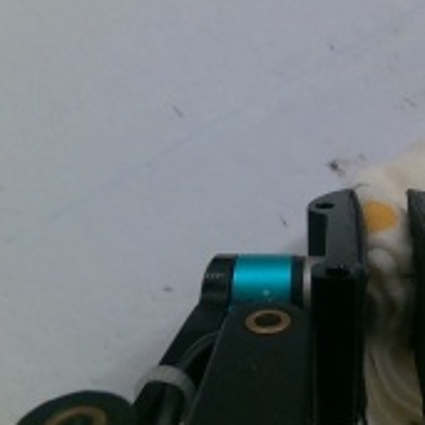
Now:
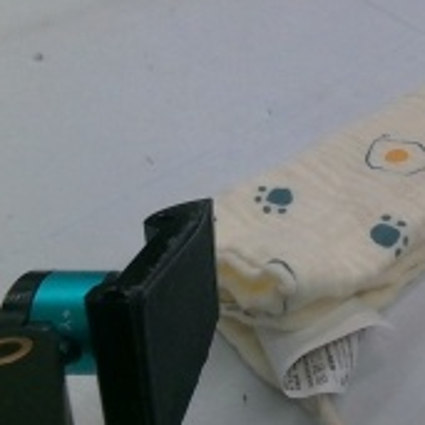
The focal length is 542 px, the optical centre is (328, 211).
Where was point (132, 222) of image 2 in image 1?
[158, 199]
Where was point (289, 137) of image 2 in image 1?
[358, 83]
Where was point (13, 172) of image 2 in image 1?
[4, 127]
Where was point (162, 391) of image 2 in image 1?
on the gripper
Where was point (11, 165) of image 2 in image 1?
[0, 117]
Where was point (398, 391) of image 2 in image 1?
out of view
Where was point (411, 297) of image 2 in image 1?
out of view
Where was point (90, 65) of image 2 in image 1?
out of view
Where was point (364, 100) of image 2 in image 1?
out of view
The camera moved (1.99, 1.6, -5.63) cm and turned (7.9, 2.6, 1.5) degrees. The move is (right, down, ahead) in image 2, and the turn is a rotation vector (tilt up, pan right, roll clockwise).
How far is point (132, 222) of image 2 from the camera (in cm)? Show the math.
Same point in image 1: (158, 199)
Lens distortion: small
With the camera's turn undone = (158, 199) rotated by (-7.9, -2.6, -1.5) degrees = (130, 279)
Shift in y = 279 - 222 = 57 px
Pixels from centre = 279 - 211 = 68 px
Depth = (focal length * move down - pixels from centre * move ahead) / shift = (542 * 1.6 - 68 * (-5.63)) / 57 = (867.2 - (-382.84)) / 57 = 1250.04 / 57 = 21.9 cm
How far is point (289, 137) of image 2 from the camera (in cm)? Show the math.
Same point in image 1: (358, 83)
Lens distortion: small
With the camera's turn undone = (358, 83) rotated by (-7.9, -2.6, -1.5) degrees = (331, 160)
Shift in x = 331 - 289 = 42 px
Pixels from centre = 331 - 328 = 3 px
Depth = (focal length * move right - pixels from centre * move ahead) / shift = (542 * 1.99 - 3 * (-5.63)) / 42 = (1078.58 - (-16.89)) / 42 = 1095.47 / 42 = 26.1 cm
